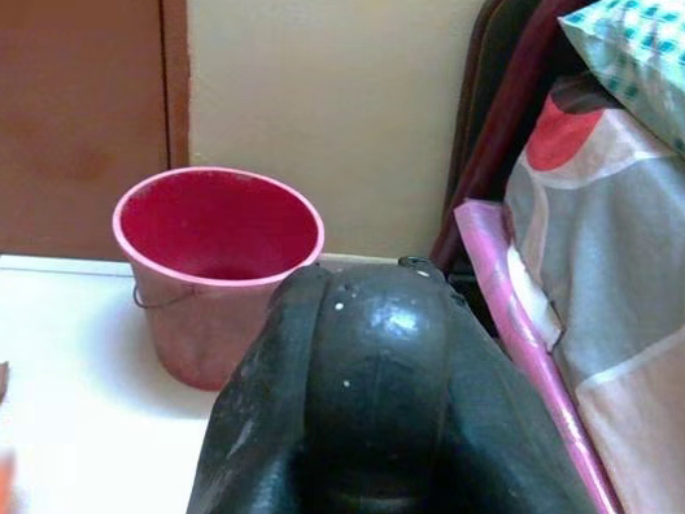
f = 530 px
Tell me how far into the scene the spot at (136, 231) sits, measured from the camera. approximately 31.8 in
How far is the spot at (271, 148) from where the picture was taken? approximately 35.6 in
the spot at (349, 146) further than 20 in from cam
Answer yes or no. yes
Say the depth of the spot at (162, 38). approximately 30.6 in
